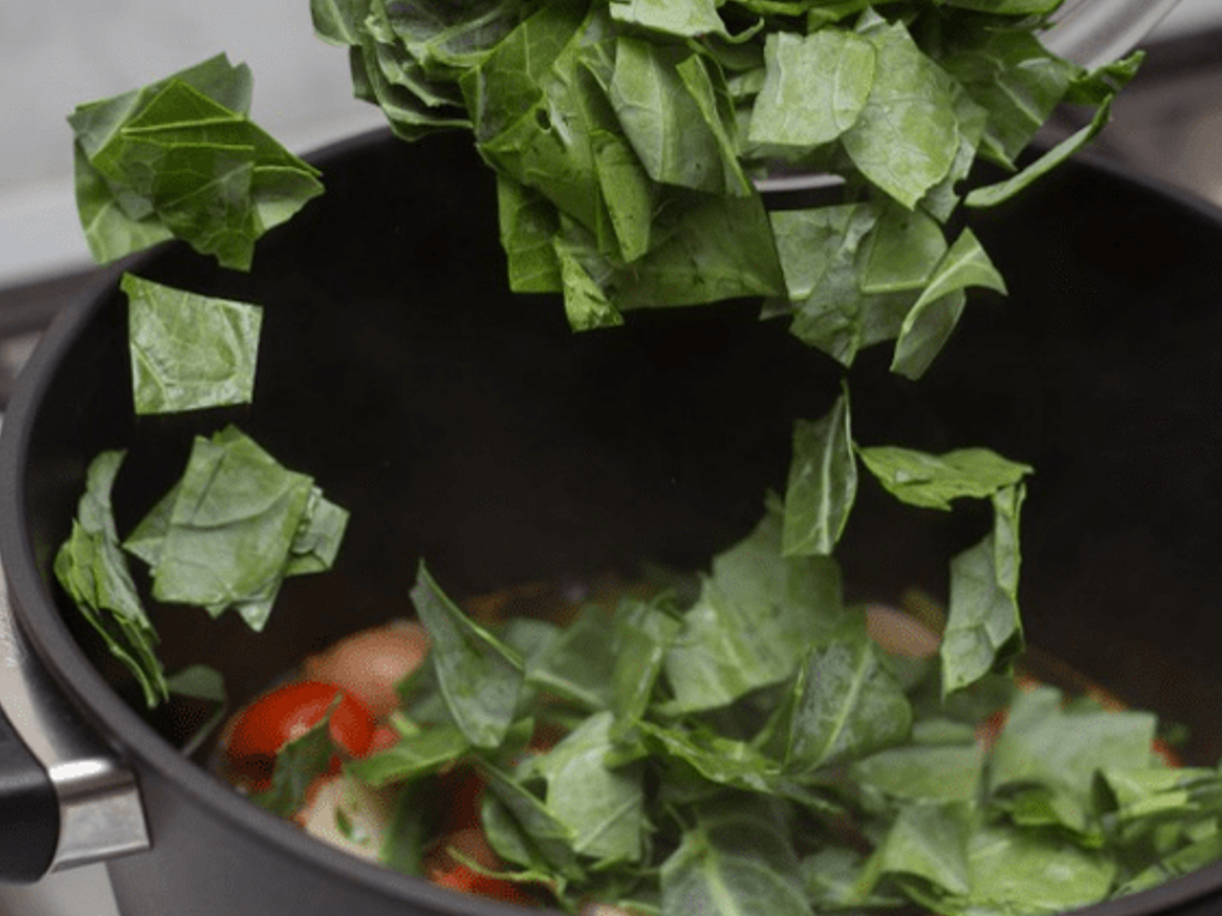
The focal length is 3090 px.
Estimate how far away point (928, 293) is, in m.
0.533
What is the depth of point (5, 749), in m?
0.475
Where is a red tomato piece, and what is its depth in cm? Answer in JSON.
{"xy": [295, 723], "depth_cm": 59.4}
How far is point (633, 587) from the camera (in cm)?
64.6
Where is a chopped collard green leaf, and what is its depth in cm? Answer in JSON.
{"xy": [110, 581], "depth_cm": 53.8}
